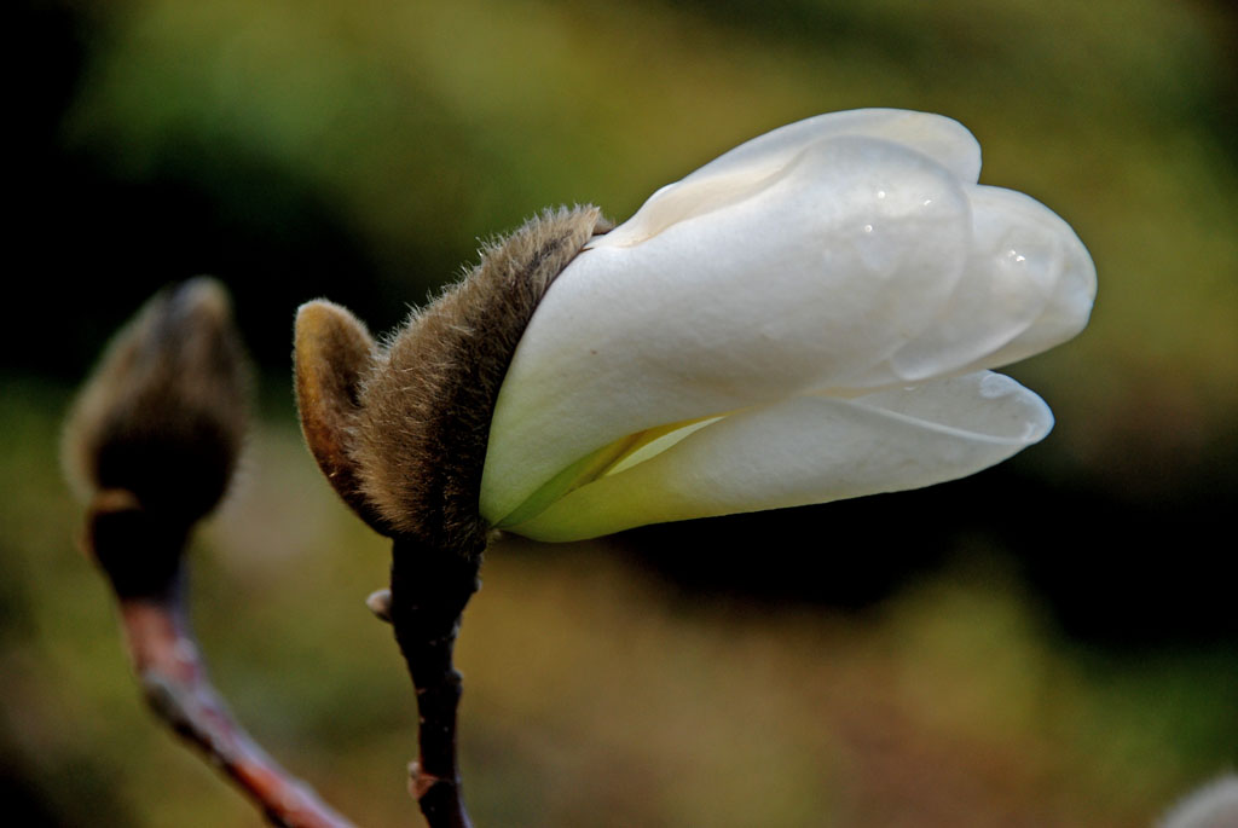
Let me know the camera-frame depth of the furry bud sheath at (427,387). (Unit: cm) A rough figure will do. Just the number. 13
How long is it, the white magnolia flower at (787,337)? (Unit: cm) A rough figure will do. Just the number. 4
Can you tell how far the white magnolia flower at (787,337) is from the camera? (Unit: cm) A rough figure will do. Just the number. 12
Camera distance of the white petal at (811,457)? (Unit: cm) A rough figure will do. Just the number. 13
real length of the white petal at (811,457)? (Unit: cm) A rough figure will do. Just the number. 4
